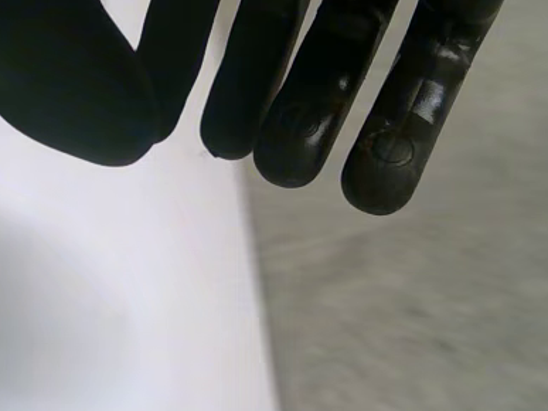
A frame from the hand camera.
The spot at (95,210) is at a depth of 36.0 cm.
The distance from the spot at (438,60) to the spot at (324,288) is 47.1 cm.
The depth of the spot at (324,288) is 57.8 cm.
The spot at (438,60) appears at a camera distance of 12.2 cm.
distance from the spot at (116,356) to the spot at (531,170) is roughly 41.1 cm
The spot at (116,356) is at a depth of 33.7 cm.
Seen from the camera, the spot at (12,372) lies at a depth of 25.7 cm.
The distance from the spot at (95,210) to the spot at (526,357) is 37.5 cm.
